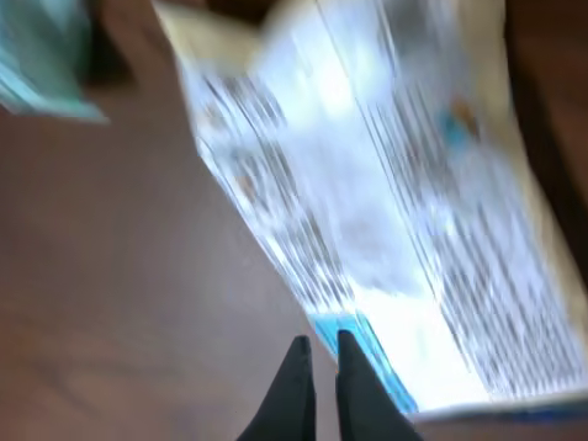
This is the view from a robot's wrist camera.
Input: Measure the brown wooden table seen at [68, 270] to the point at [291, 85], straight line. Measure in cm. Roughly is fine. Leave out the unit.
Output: 18
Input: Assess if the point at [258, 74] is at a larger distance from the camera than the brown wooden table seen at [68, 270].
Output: No.
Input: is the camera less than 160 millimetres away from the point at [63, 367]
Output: No.
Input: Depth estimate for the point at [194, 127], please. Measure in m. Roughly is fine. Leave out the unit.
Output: 0.19
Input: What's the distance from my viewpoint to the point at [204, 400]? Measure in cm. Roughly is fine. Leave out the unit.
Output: 26
